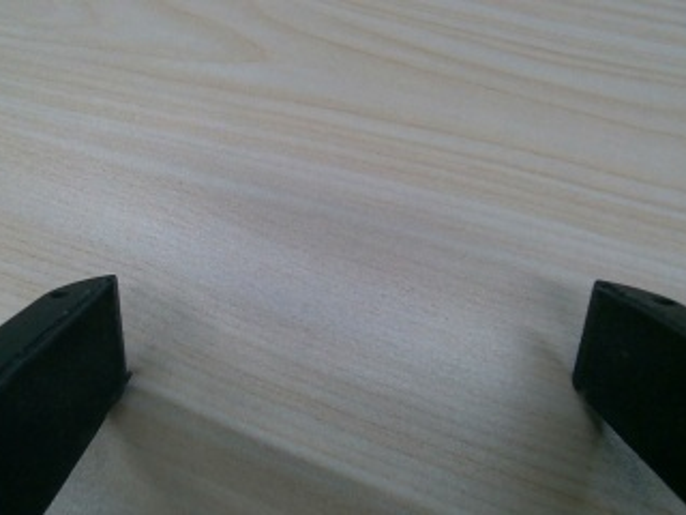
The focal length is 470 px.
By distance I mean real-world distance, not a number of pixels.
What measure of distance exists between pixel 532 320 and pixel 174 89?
112mm

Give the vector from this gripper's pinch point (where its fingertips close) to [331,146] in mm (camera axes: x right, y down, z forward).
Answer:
(-2, -38, 11)

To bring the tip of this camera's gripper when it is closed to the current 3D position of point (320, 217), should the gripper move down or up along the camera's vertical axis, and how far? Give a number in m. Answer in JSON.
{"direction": "up", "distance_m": 0.018}

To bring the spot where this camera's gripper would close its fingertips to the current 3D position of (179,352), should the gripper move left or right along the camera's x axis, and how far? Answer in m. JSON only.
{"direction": "left", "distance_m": 0.034}

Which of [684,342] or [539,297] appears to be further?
[539,297]

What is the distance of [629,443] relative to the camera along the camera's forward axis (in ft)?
0.259

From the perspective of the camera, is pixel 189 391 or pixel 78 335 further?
pixel 189 391

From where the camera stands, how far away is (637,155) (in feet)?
0.429

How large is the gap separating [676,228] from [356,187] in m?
0.079

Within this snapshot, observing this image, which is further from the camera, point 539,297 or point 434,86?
point 434,86

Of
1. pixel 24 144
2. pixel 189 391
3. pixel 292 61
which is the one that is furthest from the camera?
pixel 292 61

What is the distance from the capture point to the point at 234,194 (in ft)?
0.378

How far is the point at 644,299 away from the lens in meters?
0.079

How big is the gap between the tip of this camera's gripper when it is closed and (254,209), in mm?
29

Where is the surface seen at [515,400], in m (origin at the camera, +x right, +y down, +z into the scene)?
(0.035, 0.030, 0.099)

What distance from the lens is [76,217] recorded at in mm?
109

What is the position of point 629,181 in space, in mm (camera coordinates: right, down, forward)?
(73, -20, 127)

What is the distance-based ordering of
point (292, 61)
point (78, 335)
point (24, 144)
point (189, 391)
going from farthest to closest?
1. point (292, 61)
2. point (24, 144)
3. point (189, 391)
4. point (78, 335)

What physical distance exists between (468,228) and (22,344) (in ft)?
0.312

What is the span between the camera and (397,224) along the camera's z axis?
0.379 ft

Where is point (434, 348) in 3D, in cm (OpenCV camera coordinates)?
(1.9, 2.0, 10.3)

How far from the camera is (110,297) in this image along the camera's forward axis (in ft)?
0.240

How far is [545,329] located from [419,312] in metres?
0.028

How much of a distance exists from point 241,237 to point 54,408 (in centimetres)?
5.8

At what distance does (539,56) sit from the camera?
0.475 ft

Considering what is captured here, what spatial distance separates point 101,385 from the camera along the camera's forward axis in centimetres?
7.3

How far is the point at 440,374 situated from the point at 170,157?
8.5cm
